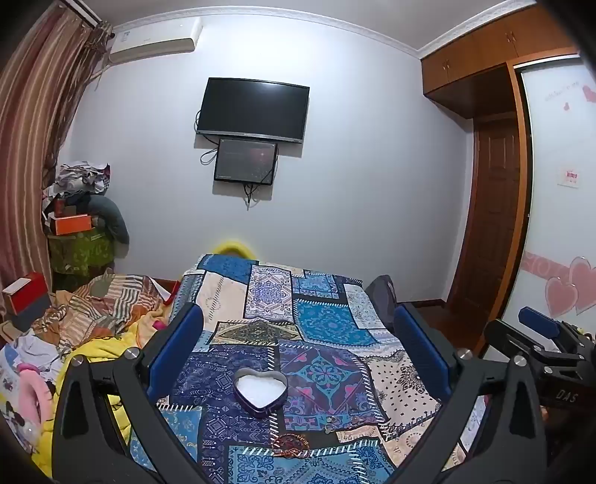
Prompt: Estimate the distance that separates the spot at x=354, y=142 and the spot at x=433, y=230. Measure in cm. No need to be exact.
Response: 109cm

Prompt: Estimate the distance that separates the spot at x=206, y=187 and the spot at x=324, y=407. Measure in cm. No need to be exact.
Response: 149cm

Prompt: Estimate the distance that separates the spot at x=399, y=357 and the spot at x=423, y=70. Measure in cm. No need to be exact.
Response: 237cm

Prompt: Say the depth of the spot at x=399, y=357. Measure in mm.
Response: 490mm

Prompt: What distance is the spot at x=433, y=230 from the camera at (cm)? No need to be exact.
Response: 186cm

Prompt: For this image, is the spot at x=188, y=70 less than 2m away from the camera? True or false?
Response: true

